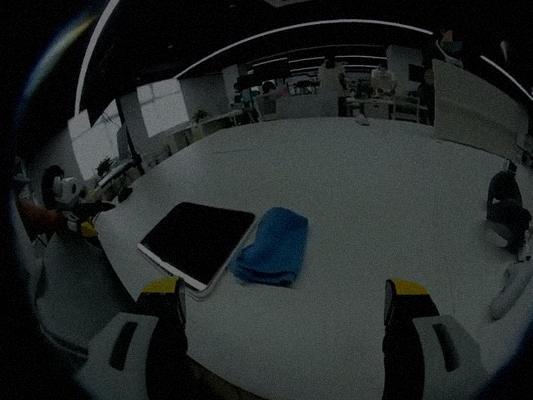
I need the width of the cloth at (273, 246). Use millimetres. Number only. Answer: 64
